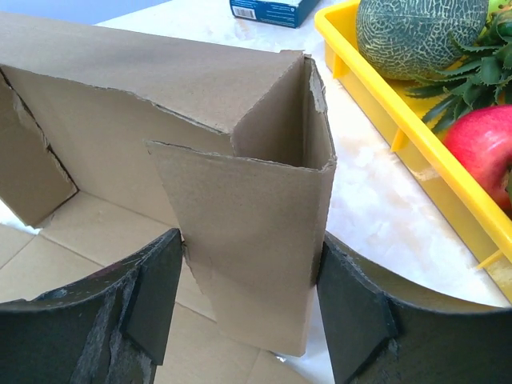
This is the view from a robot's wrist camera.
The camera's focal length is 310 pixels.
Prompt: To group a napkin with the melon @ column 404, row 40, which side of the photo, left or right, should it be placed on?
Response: right

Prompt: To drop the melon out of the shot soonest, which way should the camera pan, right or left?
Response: left

